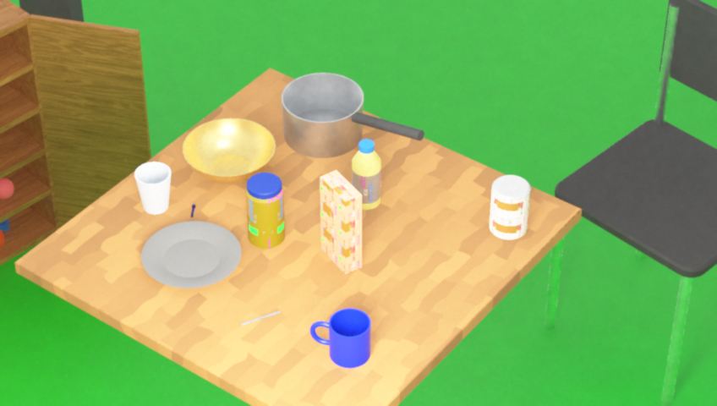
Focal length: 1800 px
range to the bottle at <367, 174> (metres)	3.53
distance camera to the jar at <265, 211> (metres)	3.43
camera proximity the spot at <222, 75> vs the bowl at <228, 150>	bowl at <228, 150>
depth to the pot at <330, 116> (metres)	3.81
